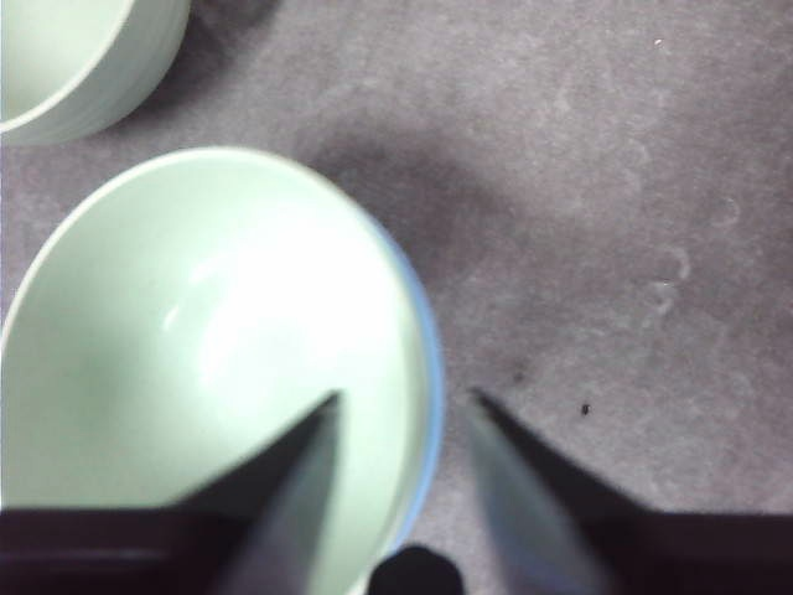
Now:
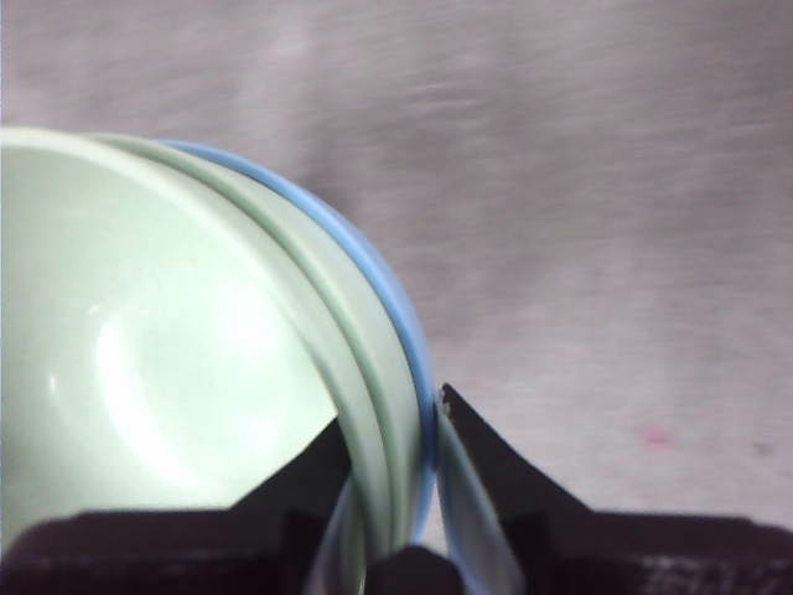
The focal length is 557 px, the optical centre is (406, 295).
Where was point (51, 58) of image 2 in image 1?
out of view
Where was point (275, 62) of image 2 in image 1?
out of view
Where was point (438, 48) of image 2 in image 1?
out of view
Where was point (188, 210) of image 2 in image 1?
moved
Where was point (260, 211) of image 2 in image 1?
moved
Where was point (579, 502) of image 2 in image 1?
on the gripper
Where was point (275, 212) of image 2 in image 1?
moved
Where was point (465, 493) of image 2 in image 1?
on the gripper
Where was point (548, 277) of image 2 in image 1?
out of view
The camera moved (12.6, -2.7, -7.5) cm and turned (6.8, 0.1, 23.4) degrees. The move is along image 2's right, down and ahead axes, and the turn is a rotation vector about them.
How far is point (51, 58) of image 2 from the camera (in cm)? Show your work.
Match in image 1: out of view, so can't triangulate
Depth: about 31.8 cm
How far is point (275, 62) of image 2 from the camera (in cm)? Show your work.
Match in image 1: out of view, so can't triangulate
Depth: about 27.6 cm
